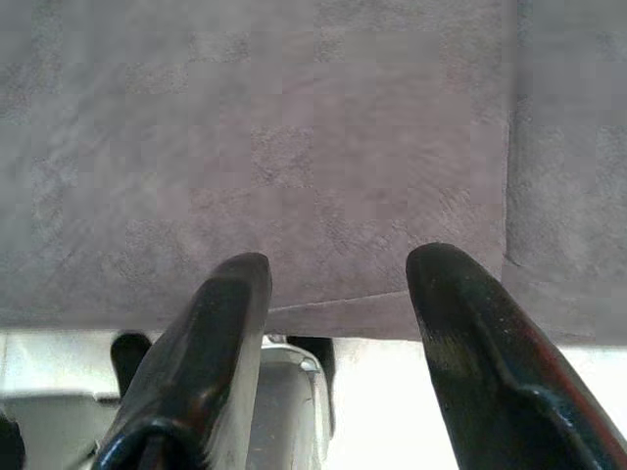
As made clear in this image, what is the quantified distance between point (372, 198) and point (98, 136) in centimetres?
15.6

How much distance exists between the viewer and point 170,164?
0.218m

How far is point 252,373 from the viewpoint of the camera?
0.239ft

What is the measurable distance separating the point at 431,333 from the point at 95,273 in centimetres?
22.9

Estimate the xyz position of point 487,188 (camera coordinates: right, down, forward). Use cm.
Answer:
(10.0, -2.0, 22.3)

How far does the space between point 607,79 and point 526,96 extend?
0.040 metres

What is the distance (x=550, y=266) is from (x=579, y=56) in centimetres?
11.9

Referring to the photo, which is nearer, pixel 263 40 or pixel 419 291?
pixel 419 291

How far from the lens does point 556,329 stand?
10.10 inches

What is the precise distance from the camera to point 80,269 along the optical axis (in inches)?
9.65

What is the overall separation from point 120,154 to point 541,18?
24.5 cm

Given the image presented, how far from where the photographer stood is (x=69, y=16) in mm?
217

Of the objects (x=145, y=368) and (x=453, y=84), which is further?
(x=453, y=84)

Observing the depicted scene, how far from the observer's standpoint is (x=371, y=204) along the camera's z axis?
0.220 m

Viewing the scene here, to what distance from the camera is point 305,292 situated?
24.3 cm

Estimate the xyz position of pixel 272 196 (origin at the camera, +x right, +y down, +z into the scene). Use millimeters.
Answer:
(-21, -16, 220)

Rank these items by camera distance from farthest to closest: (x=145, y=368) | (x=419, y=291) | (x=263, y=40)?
(x=263, y=40) → (x=419, y=291) → (x=145, y=368)

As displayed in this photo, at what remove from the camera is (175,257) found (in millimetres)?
235

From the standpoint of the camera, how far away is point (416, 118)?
0.702 feet

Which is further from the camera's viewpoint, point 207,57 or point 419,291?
point 207,57

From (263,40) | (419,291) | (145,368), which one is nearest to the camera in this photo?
(145,368)

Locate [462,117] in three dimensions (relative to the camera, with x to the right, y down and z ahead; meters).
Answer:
(0.084, -0.059, 0.216)

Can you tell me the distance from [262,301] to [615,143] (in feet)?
0.742
